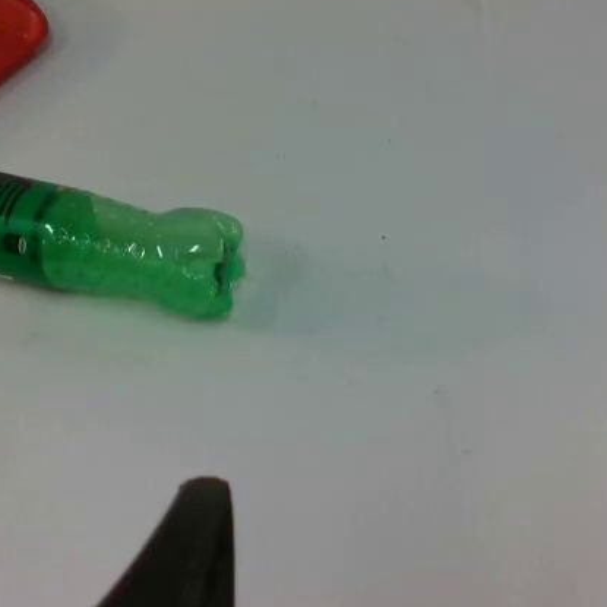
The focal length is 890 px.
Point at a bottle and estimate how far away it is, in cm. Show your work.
Location: (47, 234)
Endpoints: (30, 282), (50, 183)
Span in the image = sqrt((50 - 30)^2 + (282 - 183)^2) = 101 px
Physical span: about 5.5 cm
Distance from the camera = focal length * physical span / span in the image = 890 * 5.5 / 101 = 48.5 cm
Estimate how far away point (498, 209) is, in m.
0.539
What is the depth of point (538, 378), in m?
0.459
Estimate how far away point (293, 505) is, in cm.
41.8
